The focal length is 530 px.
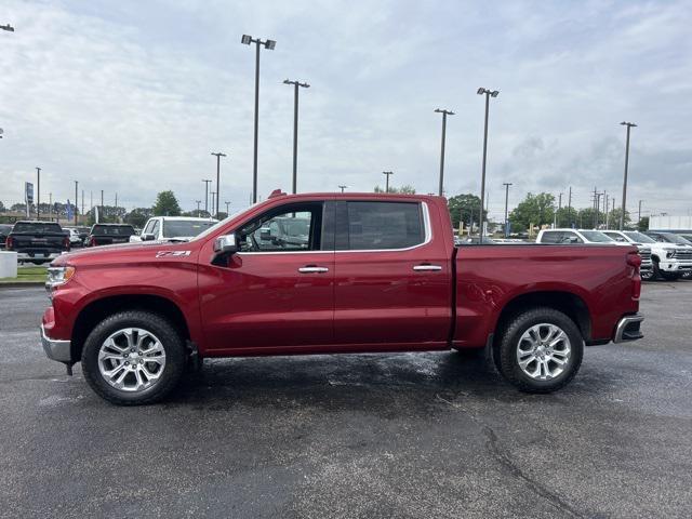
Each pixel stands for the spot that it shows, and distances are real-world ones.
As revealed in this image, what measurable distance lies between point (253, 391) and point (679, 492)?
3.51 meters

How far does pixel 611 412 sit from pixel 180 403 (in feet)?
12.6

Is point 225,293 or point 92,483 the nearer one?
point 92,483

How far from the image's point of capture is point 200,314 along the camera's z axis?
466 centimetres

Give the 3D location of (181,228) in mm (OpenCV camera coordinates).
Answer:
(-3531, -660, 11375)

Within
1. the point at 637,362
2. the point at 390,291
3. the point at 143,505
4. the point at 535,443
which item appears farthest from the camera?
the point at 637,362

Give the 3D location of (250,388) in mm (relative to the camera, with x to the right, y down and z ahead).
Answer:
(-948, 1280, 5262)

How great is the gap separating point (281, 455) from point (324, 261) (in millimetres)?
1747

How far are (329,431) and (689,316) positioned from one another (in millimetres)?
9198

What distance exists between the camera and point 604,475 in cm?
348

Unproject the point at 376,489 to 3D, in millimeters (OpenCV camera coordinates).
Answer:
(189, 1411, 3262)

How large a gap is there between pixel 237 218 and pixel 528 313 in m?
2.91

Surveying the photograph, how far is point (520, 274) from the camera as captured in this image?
16.5 ft

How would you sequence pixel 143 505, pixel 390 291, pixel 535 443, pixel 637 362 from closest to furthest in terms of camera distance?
pixel 143 505, pixel 535 443, pixel 390 291, pixel 637 362

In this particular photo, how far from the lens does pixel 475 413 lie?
460 centimetres

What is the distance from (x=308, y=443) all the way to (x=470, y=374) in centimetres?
255

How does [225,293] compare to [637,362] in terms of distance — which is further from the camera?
[637,362]

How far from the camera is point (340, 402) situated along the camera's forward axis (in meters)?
4.85

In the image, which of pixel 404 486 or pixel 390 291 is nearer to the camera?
pixel 404 486

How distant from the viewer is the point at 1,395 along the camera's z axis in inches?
195

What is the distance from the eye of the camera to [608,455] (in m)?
3.78

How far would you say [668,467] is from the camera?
142 inches

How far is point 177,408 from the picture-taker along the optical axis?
466 cm
